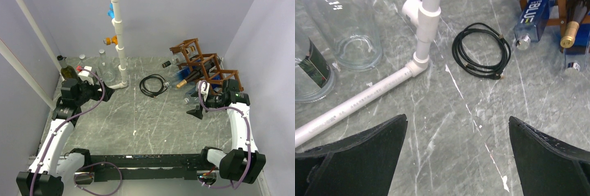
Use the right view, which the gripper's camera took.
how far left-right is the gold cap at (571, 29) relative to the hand 25.5 cm right
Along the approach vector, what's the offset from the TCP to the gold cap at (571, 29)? 30.9 cm
